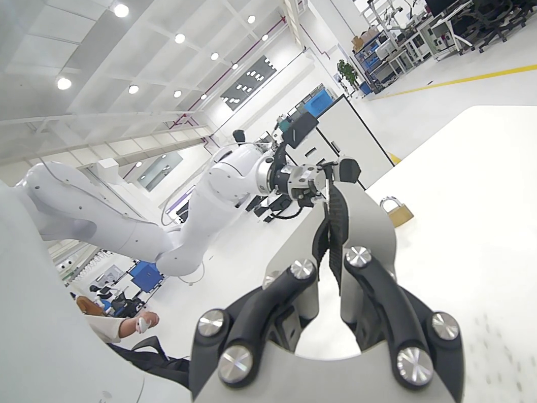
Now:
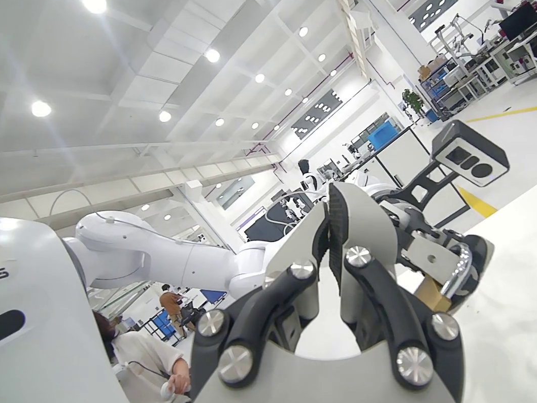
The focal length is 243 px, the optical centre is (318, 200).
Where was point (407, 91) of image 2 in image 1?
[342, 61]
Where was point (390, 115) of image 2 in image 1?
[326, 86]
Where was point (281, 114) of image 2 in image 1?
[209, 82]
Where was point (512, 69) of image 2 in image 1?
[435, 45]
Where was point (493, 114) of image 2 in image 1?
[418, 87]
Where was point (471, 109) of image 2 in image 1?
[400, 83]
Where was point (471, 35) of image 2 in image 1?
[400, 8]
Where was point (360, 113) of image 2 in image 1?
[297, 82]
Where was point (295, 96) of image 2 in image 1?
[223, 61]
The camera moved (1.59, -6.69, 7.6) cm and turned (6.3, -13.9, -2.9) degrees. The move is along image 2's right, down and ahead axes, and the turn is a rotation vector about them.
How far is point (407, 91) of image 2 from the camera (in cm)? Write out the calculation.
Match in image 1: (342, 61)
Lens distortion: small
Corrected for the turn = (342, 61) rotated by (-6.3, 13.9, 2.9) degrees = (408, 91)
Shift in x = 408 - 407 = 1 px, too small to triangulate
Depth by eye: about 608.2 cm
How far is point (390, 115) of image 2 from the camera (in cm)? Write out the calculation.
Match in image 1: (326, 86)
Lens distortion: small
Corrected for the turn = (326, 86) rotated by (-6.3, 13.9, 2.9) degrees = (390, 115)
Shift in x = 390 - 390 = 0 px, too small to triangulate
Depth by eye: about 625.8 cm
